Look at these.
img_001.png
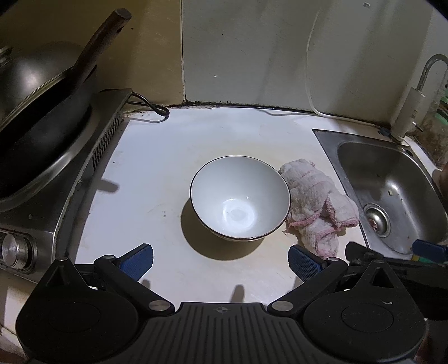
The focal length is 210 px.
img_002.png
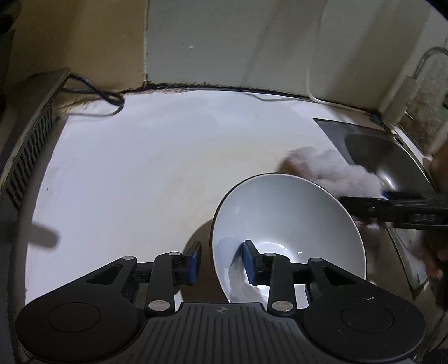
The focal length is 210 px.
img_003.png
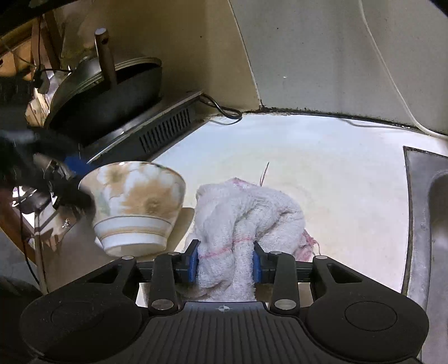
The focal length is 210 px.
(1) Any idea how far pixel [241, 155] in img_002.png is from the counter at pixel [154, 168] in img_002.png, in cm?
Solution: 11 centimetres
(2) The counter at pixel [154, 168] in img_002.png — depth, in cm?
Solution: 22 centimetres
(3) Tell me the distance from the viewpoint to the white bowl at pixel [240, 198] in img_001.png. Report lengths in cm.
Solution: 29 centimetres
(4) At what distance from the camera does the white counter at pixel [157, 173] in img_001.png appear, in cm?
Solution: 34 centimetres
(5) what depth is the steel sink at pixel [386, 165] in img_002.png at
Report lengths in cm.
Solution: 49 centimetres
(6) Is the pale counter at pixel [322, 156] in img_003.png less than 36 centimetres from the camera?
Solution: yes
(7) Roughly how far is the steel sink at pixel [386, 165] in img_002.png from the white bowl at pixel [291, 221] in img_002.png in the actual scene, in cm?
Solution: 57 centimetres
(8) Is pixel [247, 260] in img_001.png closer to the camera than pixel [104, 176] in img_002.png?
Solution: no
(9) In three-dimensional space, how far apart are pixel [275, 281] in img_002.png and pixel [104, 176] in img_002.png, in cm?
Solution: 20 centimetres
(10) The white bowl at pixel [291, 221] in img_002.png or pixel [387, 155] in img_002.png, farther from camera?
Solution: pixel [387, 155] in img_002.png
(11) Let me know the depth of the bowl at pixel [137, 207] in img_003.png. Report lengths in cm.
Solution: 17 centimetres
